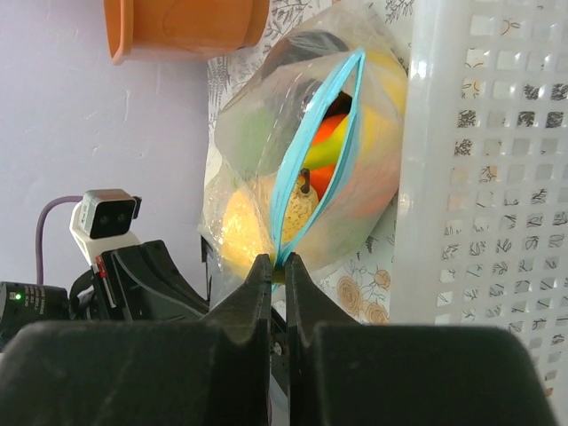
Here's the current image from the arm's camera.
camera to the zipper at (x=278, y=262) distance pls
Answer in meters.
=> It's about 0.133 meters away.
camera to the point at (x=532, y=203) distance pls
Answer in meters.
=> It's about 0.146 meters away.
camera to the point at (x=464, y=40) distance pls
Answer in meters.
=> It's about 0.118 meters away.
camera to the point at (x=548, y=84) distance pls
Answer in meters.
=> It's about 0.132 meters away.
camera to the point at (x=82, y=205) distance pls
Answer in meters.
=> It's about 0.318 meters away.
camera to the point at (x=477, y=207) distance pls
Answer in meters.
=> It's about 0.139 meters away.
